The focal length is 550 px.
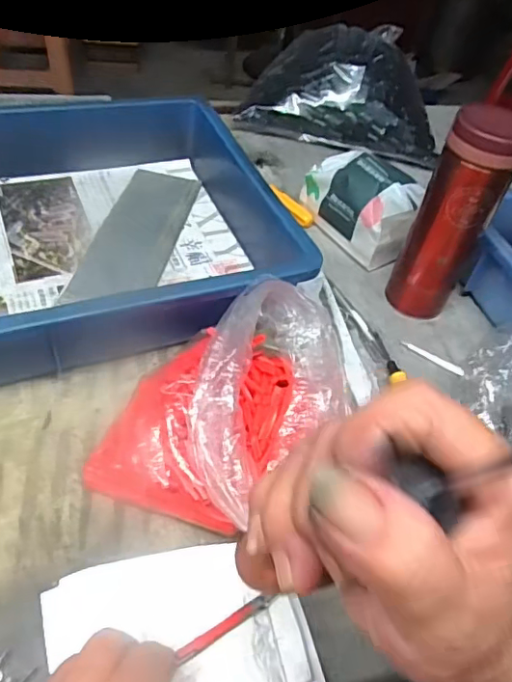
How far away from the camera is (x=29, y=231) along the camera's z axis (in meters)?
0.521

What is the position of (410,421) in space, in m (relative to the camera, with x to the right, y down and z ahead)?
(0.040, 0.020, 0.140)

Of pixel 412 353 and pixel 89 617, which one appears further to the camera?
pixel 412 353

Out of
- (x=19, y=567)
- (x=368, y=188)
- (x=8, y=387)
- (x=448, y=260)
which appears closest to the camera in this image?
(x=19, y=567)

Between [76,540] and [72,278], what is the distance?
0.235 m

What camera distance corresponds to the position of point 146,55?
94.60 inches

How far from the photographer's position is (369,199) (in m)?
0.551

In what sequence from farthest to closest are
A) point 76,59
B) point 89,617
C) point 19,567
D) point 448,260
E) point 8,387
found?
point 76,59 → point 448,260 → point 8,387 → point 19,567 → point 89,617

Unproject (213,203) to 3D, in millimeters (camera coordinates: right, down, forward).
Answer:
(-46, -149, 594)

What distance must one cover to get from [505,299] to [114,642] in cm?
44.2

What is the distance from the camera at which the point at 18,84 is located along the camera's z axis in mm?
1846

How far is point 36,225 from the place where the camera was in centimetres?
52.9

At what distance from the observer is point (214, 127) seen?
0.560 metres

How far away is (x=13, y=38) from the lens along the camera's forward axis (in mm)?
2025

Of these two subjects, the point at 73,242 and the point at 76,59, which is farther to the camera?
the point at 76,59

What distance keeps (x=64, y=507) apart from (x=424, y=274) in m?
0.362

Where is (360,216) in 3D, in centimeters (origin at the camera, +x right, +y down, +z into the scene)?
(10.4, -12.4, 54.8)

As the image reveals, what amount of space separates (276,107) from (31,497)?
550 mm

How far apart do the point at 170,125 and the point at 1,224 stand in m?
0.210

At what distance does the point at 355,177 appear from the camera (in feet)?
1.835

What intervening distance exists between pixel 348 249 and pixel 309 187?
3.24 inches

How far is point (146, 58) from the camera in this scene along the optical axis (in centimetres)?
240.9

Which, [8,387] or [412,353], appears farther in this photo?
[412,353]
